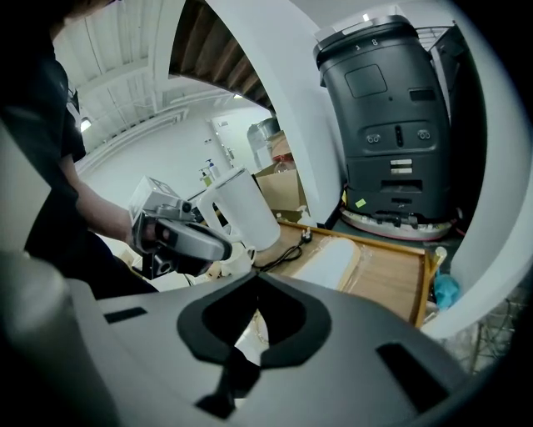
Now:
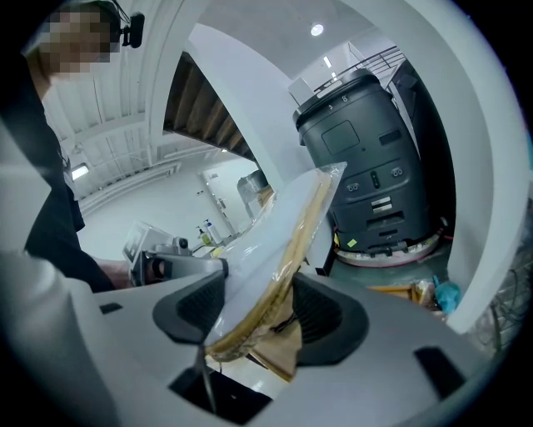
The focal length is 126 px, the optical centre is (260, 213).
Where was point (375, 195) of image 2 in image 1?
[396, 153]
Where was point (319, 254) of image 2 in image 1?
[323, 209]
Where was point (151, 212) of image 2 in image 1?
[158, 160]
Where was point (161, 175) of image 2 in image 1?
[167, 122]
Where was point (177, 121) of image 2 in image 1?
[184, 63]
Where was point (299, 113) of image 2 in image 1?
[320, 48]
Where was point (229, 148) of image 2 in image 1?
[242, 93]
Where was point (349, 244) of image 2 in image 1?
[357, 204]
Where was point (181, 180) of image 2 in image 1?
[189, 127]
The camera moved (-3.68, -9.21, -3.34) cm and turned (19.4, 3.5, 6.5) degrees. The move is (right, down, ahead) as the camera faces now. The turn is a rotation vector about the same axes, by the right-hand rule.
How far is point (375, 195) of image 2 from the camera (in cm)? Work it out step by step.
In image 1: (396, 153)
Lens distortion: too large to triangulate
Depth by eye ≈ 49.2 cm
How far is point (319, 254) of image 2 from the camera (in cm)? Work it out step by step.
In image 1: (323, 209)
Lens distortion: small
Without the rotation = (323, 209) rotated by (-19.4, -3.5, -6.5) degrees = (317, 245)
Shift in y = 245 − 254 = -9 px, too small to triangulate
Depth by eye ≈ 77.1 cm
